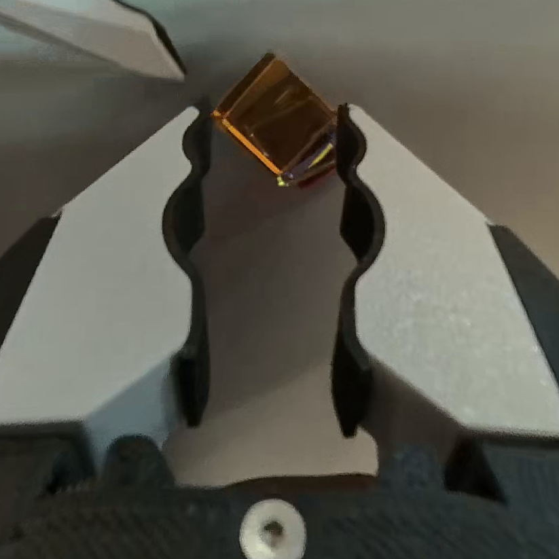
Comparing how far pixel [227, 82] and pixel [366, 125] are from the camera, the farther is pixel [227, 82].
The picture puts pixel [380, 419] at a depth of 8 centimetres.
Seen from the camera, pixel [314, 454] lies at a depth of 26 centimetres.
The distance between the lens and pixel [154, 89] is 25 centimetres.
